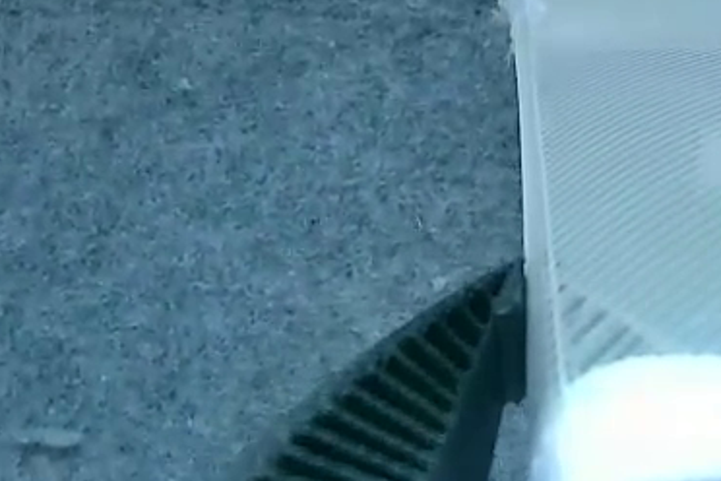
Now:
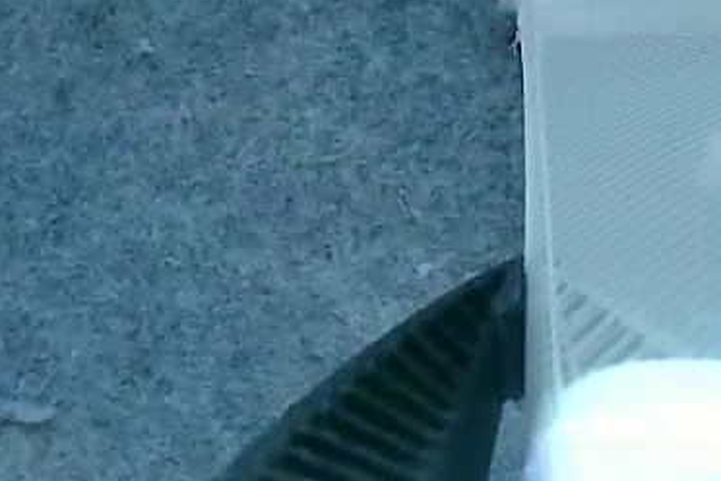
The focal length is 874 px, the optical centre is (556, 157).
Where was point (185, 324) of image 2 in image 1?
[210, 347]
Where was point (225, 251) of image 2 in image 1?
[251, 273]
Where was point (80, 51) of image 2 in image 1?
[126, 92]
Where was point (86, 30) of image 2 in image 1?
[132, 73]
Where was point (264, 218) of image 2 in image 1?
[289, 240]
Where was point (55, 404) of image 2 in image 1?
[82, 430]
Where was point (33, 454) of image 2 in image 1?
out of view
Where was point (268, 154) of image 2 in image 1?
[294, 180]
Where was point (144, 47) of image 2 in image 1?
[184, 86]
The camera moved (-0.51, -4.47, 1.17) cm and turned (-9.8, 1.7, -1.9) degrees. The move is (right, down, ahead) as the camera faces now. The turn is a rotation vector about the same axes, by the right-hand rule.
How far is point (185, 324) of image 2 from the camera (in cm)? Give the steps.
In image 1: (210, 347)
Lens distortion: small
Corrected for the turn = (210, 347) rotated by (9.8, -1.7, 1.9) degrees = (184, 184)
Parallax in y = 184 - 324 = -140 px
Pixels from centre = 184 - 157 = 27 px
Depth = (focal length * move down - pixels from centre * move ahead) / parallax = (874 * (-4.47) - 27 * 1.17) / (-140) = (-3906.78 - 31.59) / (-140) = -3938.37 / (-140) = 28.1 cm
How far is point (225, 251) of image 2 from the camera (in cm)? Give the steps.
In image 1: (251, 273)
Lens distortion: small
Corrected for the turn = (251, 273) rotated by (9.8, -1.7, 1.9) degrees = (223, 113)
Parallax in y = 113 - 251 = -138 px
Pixels from centre = 113 - 157 = -44 px
Depth = (focal length * move down - pixels from centre * move ahead) / parallax = (874 * (-4.47) - (-44) * 1.17) / (-138) = (-3906.78 - (-51.48)) / (-138) = -3855.3 / (-138) = 27.9 cm
